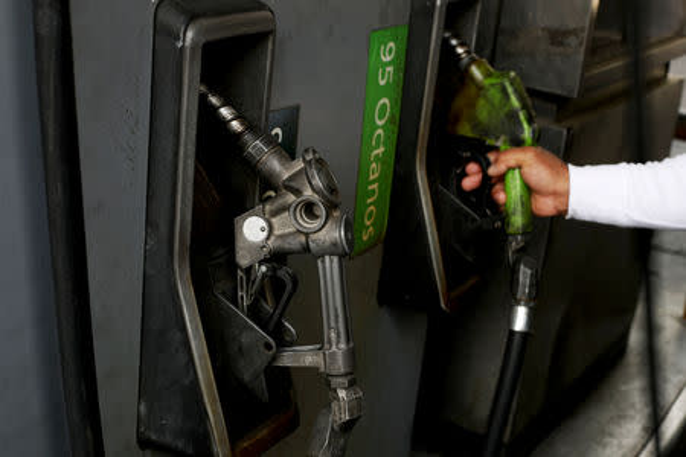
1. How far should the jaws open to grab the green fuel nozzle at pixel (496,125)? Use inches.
4.0 inches.
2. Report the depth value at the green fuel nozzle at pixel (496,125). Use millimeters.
1577 millimeters.
